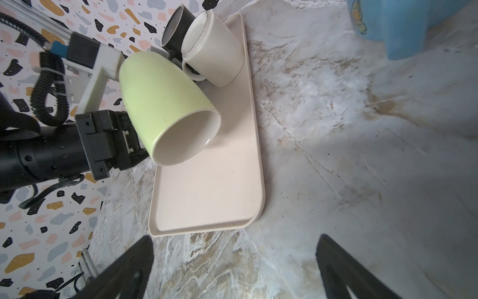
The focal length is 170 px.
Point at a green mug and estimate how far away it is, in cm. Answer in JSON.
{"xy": [175, 117], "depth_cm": 13.7}
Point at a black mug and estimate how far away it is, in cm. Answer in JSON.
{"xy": [181, 19], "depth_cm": 28.7}
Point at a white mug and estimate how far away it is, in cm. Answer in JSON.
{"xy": [211, 48], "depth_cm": 25.0}
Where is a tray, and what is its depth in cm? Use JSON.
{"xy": [208, 191], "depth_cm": 26.1}
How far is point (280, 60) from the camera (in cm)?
24.0
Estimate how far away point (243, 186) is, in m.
0.22
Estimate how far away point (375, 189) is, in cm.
13.4
